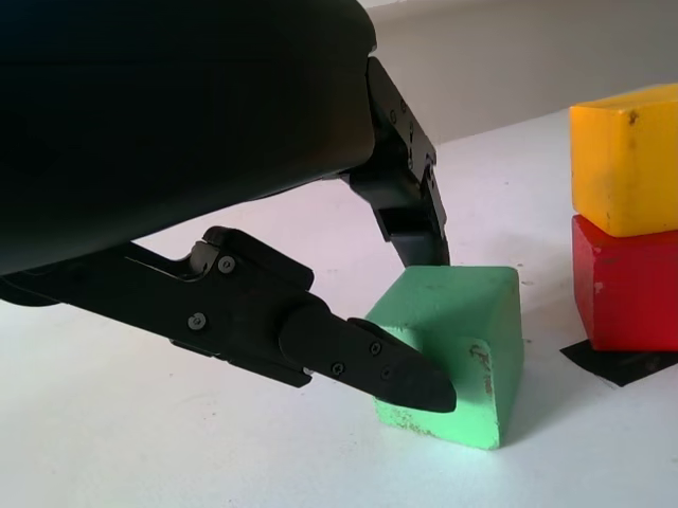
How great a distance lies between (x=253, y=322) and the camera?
8.9 cm

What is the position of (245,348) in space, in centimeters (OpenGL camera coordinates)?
(-2.0, -2.1, -8.9)

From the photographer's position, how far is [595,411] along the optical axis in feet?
0.483

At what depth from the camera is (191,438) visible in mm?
182

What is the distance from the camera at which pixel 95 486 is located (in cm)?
17.0

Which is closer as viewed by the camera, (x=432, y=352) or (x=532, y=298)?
(x=432, y=352)

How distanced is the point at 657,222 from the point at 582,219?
1.29 inches

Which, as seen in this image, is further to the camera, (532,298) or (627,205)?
(532,298)

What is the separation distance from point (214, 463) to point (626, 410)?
15.5cm

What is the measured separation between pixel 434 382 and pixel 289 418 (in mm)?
86

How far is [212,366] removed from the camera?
0.749 feet

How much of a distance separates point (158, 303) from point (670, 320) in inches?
6.97

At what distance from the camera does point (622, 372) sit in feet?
0.521

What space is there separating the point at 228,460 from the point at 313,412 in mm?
39

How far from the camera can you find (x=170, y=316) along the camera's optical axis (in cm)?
8.0

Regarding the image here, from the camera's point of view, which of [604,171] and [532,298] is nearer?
[604,171]

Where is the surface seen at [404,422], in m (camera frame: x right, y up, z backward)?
(0.025, -0.066, -0.157)

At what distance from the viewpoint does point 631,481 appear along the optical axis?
0.411 ft

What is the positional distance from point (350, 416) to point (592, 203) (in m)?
0.132

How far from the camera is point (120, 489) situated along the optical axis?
0.166 meters

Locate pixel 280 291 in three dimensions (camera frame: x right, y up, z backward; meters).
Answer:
(-0.013, -0.009, -0.093)
